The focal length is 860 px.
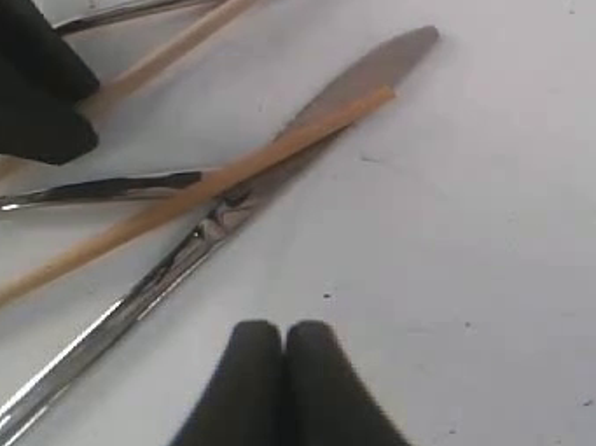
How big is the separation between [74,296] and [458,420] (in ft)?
0.439

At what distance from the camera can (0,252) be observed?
305mm

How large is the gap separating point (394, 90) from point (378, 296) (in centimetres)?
7.1

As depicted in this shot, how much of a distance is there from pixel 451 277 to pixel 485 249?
0.045ft

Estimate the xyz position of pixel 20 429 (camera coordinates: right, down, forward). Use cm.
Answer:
(-9.3, 6.9, 28.7)

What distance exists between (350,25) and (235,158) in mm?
63

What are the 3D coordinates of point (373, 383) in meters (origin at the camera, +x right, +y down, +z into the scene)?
(0.023, 0.050, 0.269)

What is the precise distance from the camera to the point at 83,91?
30.3 centimetres

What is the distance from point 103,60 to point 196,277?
9.3 centimetres

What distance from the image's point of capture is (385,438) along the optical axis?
8.7 cm

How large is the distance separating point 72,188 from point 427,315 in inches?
5.18

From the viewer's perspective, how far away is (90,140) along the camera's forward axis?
288mm

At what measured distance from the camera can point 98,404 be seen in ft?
0.933

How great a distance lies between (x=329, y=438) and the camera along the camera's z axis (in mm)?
87

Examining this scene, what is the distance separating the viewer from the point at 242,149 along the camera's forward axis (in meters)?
0.298

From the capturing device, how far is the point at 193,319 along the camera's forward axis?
286 mm

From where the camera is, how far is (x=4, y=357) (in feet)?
0.966

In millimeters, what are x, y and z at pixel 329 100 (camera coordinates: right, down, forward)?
(11, -42, 297)
